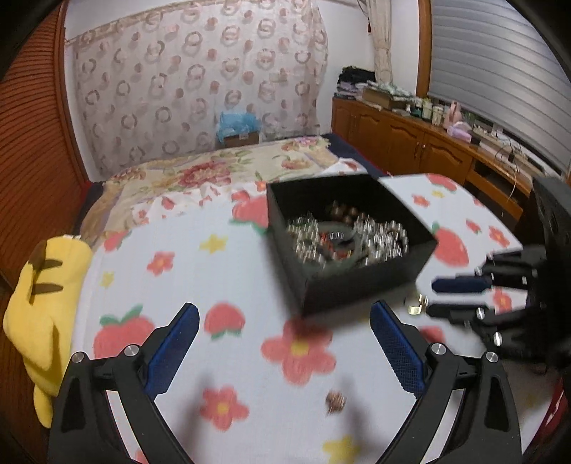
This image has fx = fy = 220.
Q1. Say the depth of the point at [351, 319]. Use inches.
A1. 7 inches

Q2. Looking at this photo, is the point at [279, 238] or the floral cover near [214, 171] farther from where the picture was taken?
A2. The floral cover near [214, 171]

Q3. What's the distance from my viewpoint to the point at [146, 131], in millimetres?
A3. 1443 millimetres

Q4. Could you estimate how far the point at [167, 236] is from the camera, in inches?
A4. 10 inches

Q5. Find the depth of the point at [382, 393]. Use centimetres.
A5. 12 centimetres

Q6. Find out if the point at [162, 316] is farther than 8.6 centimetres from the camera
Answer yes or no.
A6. Yes

